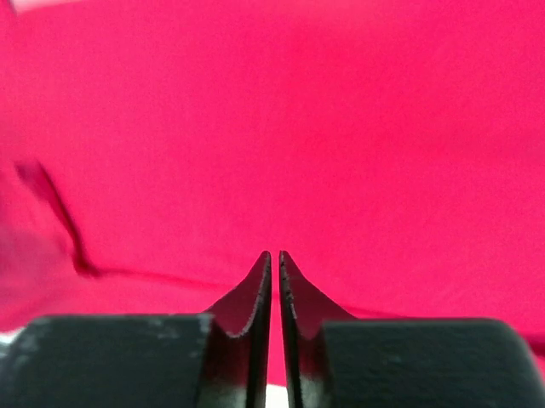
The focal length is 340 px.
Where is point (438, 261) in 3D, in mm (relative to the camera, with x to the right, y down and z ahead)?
(111, 36, 232)

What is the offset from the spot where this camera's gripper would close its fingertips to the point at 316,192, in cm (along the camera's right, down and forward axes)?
(2.7, -3.0, 8.5)

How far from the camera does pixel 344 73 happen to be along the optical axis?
0.643ft

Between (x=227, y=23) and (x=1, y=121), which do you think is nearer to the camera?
(x=227, y=23)

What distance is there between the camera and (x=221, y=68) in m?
0.214

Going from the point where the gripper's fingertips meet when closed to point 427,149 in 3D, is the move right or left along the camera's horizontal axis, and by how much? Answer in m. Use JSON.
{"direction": "right", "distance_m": 0.091}

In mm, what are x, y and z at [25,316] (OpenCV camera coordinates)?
(-311, 131, 404)

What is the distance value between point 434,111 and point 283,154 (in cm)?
9.6

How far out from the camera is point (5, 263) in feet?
1.196

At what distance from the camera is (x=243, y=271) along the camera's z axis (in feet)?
0.935

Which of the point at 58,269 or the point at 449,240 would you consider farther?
the point at 58,269

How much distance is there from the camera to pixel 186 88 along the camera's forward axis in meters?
0.227

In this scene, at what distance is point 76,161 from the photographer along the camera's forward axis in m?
0.282

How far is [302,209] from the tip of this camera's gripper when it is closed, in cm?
9.8

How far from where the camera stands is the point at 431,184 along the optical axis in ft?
0.690

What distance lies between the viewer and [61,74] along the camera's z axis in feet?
0.816

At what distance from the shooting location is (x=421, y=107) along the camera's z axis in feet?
0.632

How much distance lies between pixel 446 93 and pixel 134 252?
28.0 cm

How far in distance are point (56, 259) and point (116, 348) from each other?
37.1 cm

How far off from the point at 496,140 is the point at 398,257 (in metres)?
0.098

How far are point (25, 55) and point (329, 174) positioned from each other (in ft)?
0.805

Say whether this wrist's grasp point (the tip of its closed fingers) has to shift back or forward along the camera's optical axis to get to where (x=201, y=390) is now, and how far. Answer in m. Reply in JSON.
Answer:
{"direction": "back", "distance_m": 0.115}

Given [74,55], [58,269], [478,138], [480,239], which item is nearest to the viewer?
[478,138]

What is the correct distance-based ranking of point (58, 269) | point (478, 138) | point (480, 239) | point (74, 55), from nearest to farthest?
point (478, 138)
point (480, 239)
point (74, 55)
point (58, 269)

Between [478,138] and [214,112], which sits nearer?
[478,138]

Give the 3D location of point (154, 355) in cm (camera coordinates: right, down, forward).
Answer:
(-1.2, 1.4, 3.2)

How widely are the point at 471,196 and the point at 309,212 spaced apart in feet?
0.344
